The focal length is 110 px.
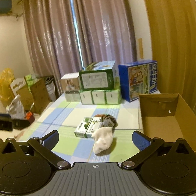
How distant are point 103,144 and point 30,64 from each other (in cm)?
213.0

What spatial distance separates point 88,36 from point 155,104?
1412 millimetres

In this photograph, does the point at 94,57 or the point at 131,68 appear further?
the point at 94,57

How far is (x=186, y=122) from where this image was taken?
1.150 ft

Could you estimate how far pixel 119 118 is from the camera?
1.880 ft

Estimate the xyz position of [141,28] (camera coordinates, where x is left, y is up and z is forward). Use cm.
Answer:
(-41.3, 65.6, 86.6)

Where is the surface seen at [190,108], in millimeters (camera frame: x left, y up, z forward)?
(-361, -36, 333)

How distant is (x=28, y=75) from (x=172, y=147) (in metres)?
1.78

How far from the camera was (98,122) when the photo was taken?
531 mm

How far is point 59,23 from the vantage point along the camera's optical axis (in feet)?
4.69

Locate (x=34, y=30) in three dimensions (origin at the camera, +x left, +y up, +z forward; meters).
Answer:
(1.106, 1.230, 1.516)

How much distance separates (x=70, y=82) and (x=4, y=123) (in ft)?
2.01

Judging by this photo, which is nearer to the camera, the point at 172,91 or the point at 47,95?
the point at 172,91

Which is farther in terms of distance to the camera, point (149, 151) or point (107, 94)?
point (107, 94)

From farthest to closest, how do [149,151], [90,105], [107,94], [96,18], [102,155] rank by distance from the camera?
[96,18]
[90,105]
[107,94]
[102,155]
[149,151]

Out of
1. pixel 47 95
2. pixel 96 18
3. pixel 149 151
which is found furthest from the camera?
pixel 47 95

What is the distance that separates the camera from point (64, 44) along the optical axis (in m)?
1.58

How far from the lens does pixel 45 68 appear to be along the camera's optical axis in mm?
1854

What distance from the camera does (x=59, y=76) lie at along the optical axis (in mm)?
1808

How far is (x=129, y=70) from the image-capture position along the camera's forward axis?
610mm

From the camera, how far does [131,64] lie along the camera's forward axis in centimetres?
64.4

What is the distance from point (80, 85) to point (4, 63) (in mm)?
1589

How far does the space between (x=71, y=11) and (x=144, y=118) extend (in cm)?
173.2
